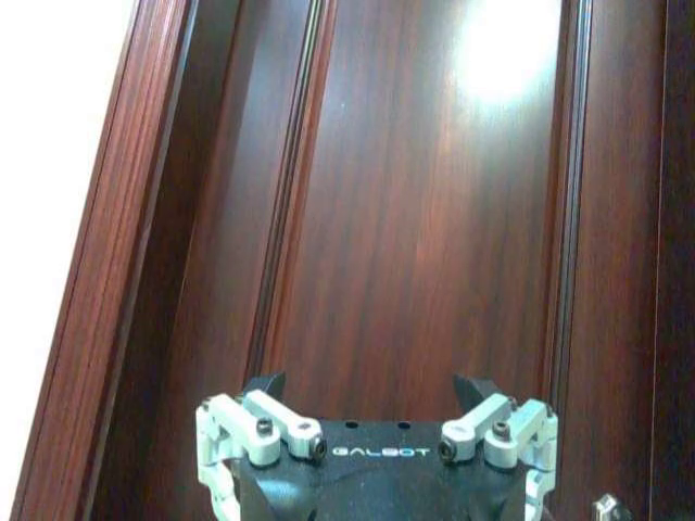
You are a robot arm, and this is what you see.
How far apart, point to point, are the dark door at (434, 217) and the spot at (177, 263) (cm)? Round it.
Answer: I'd say 34 centimetres.
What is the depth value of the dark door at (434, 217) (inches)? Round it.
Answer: 19 inches from the camera.
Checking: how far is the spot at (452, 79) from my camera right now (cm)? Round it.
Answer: Around 51 centimetres.
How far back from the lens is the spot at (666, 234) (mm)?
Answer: Maybe 452 millimetres.
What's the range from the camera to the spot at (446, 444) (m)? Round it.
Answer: Somewhere near 0.12 metres.
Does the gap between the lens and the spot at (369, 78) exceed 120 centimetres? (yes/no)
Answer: No
